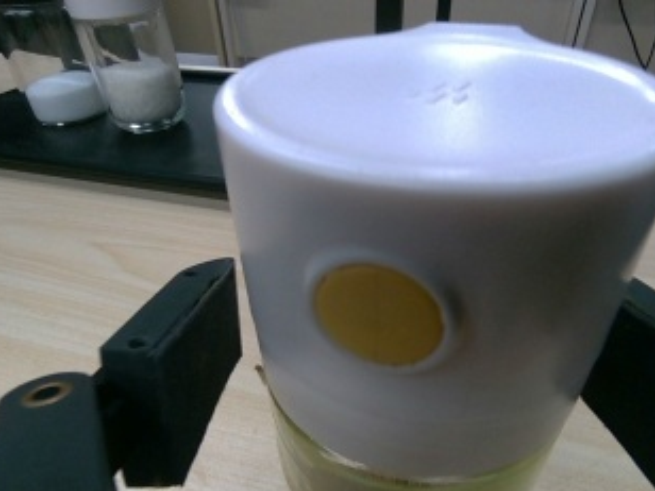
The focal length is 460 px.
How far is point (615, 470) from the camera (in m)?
0.154
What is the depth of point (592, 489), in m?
0.150
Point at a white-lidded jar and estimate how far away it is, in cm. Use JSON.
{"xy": [122, 26], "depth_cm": 30.1}
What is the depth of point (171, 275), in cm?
23.4
